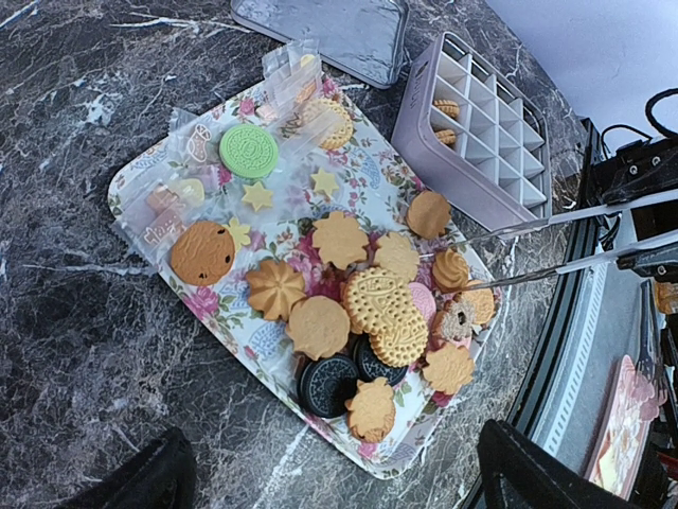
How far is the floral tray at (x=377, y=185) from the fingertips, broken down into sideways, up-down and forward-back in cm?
Right by 3.7 cm, up by 1.8 cm, forward by 24.3 cm

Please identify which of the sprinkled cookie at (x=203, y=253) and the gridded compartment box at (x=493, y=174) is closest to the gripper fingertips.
The sprinkled cookie

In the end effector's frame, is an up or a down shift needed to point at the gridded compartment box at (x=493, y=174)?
Up

